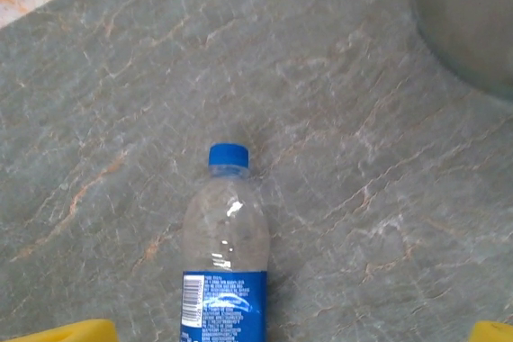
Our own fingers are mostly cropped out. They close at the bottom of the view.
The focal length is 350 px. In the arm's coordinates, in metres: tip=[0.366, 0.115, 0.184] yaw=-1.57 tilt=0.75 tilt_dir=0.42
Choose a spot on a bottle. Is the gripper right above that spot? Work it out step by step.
Bottle: pixel (224, 299)
Where the gripper would land: (377, 302)
Offset right in the picture ≈ -0.089 m
Offset up in the picture ≈ 0.004 m
Picture right, in the arm's axes = (cos(yaw), sin(yaw)) = (cos(-1.57), sin(-1.57)) = (0.001, -1.000)
Picture up, in the arm's axes = (-sin(yaw), cos(yaw)) = (1.000, 0.001)
Move = offset right × picture right + offset up × picture up = -0.089 × (0.001, -1.000) + 0.004 × (1.000, 0.001) = (0.004, 0.089) m
New position = tip + move = (0.366, 0.115) + (0.004, 0.089) = (0.370, 0.204) m
Length of the move = √(0.004² + 0.089²) = 0.089 m
Lined up (within 0.02 m)? 0.089 ≥ 0.02, so no
